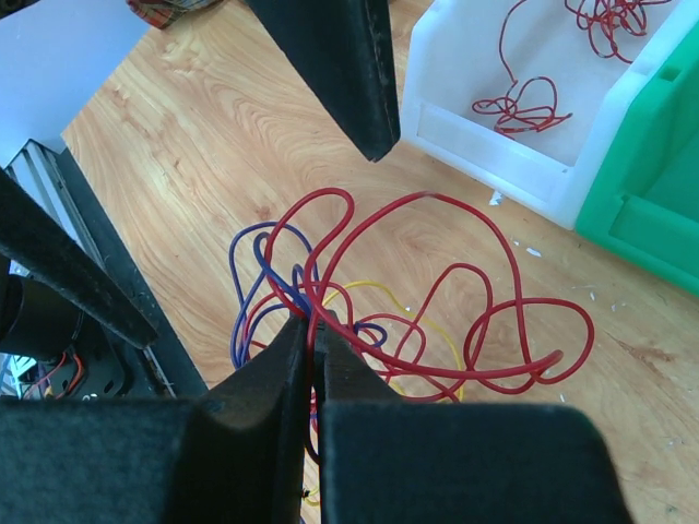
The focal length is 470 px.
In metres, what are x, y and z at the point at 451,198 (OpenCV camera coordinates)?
(0.064, -0.041, 0.300)

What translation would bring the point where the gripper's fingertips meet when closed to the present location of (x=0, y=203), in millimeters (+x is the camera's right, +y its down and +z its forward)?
(-42, -28, -80)

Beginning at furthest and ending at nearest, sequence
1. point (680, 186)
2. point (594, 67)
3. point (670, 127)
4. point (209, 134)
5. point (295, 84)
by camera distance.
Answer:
point (209, 134)
point (295, 84)
point (594, 67)
point (680, 186)
point (670, 127)

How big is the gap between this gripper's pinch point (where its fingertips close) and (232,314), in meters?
0.212

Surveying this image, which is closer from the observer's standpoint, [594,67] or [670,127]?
[670,127]

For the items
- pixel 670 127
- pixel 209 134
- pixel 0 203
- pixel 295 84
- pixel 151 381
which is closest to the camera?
pixel 0 203

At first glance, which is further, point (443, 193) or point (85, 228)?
point (85, 228)

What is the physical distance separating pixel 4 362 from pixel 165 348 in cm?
19.8

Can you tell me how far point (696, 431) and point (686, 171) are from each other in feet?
0.417

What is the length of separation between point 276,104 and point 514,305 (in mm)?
263

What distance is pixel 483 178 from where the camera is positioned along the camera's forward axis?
26.1cm

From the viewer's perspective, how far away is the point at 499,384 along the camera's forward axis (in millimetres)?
250

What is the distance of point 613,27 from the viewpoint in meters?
0.285

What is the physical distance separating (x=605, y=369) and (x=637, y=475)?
47 mm

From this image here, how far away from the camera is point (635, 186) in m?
0.221

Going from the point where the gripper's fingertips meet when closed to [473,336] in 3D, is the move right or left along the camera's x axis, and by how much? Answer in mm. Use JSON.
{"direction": "right", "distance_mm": 80}

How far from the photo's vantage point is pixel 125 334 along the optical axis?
0.097m

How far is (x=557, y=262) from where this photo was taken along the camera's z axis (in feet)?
0.851

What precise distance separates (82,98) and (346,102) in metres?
0.600

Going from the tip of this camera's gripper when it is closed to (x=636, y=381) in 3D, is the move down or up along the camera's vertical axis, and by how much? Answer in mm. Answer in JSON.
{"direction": "down", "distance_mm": 38}

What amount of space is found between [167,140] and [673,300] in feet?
1.404

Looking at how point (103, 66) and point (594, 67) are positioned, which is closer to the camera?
point (594, 67)

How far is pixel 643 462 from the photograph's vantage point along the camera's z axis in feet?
0.701

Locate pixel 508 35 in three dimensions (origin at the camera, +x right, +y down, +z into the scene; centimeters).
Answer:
(10.2, -14.5, 30.1)

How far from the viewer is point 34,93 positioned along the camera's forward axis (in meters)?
0.556

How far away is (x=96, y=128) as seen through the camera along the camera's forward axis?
0.522 metres

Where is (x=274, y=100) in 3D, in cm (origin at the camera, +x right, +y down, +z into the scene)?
(-6.5, -14.0, 40.6)
